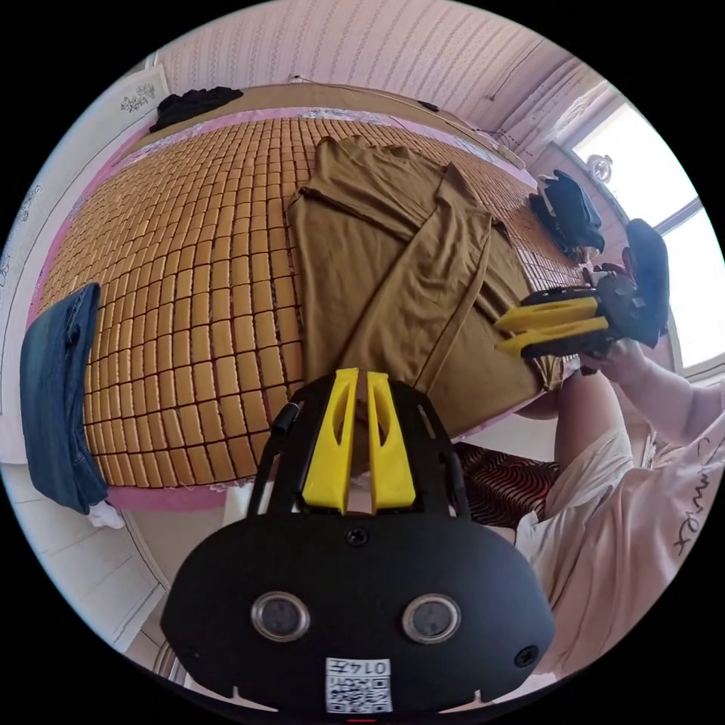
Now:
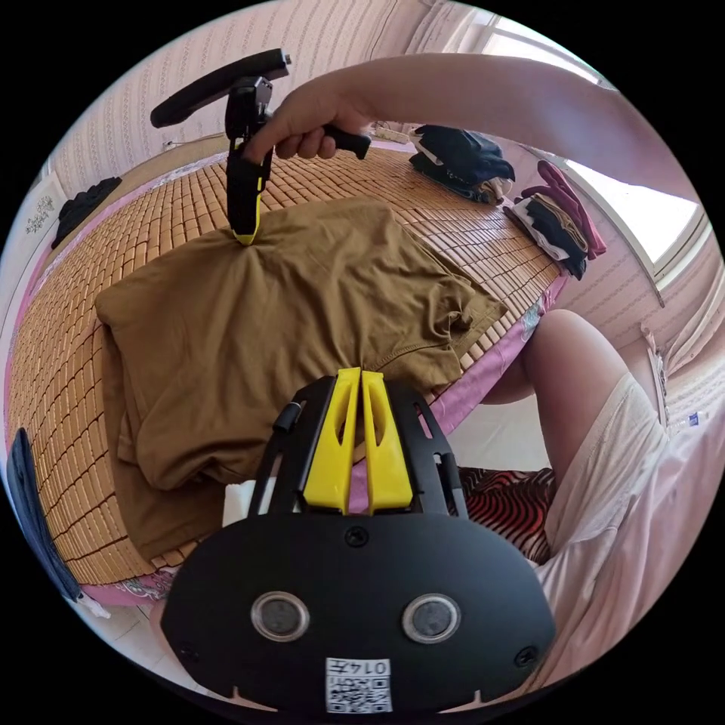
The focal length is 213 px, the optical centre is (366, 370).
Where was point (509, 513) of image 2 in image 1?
[525, 482]
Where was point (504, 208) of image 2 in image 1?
[584, 269]
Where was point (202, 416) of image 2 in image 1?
[430, 346]
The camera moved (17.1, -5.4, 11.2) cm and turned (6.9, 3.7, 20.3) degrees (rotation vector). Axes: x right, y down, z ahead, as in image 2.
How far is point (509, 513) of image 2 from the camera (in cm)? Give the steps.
Match in image 1: (525, 482)
Lens distortion: too large to triangulate
Estimated depth ≈ 21.4 cm
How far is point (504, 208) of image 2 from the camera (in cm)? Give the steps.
Match in image 1: (584, 269)
Lens distortion: too large to triangulate
Estimated depth ≈ 49.1 cm
